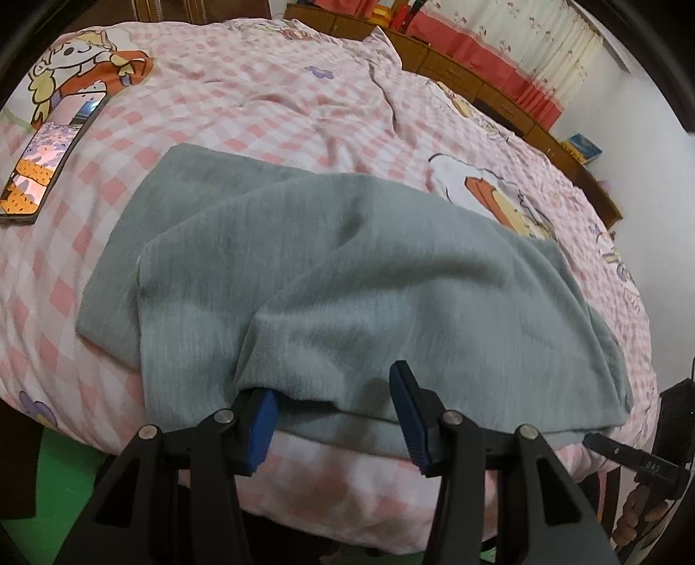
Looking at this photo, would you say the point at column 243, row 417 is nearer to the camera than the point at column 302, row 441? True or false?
True.
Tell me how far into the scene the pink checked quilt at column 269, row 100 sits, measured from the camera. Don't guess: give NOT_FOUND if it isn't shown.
25.0 cm.
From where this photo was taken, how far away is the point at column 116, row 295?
9.8 cm.
